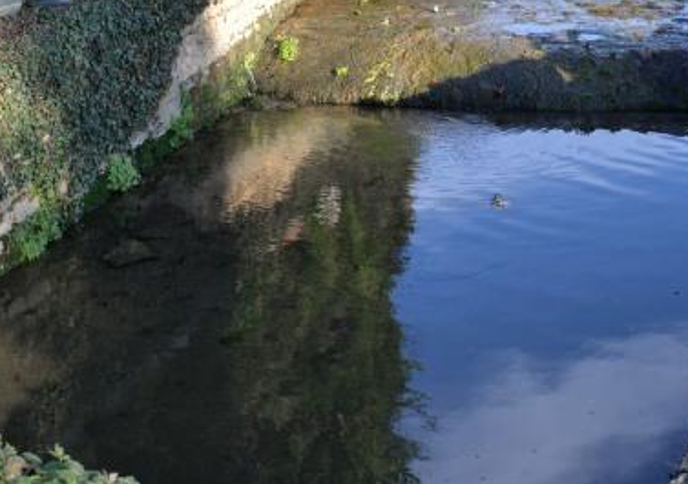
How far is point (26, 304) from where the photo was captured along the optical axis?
28.9 feet

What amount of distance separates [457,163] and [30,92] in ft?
13.3

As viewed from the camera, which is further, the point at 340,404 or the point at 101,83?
the point at 101,83

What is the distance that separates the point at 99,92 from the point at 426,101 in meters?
4.09

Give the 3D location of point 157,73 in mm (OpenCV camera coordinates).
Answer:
(-1595, -1439, 11190)

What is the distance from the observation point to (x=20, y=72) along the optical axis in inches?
359

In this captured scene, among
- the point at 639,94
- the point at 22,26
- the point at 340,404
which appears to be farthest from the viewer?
the point at 639,94

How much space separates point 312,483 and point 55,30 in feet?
14.5

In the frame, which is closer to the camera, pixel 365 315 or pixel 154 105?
pixel 365 315

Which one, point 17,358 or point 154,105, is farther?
point 154,105

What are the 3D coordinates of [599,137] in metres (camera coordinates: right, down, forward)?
(2.41, -0.98, 12.28)

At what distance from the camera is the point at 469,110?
13089 millimetres

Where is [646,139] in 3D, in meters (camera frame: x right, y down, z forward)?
(2.84, -0.96, 12.22)

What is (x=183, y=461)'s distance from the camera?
7084mm

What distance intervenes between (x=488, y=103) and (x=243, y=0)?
2725 millimetres

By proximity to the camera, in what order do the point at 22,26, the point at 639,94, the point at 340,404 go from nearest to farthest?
the point at 340,404 < the point at 22,26 < the point at 639,94

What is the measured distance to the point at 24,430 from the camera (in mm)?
7349

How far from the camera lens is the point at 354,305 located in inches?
350

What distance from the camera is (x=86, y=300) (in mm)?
8933

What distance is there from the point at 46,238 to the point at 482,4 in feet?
23.9

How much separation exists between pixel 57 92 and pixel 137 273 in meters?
1.45

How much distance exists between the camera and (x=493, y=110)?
1306cm

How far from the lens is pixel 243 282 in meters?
9.24
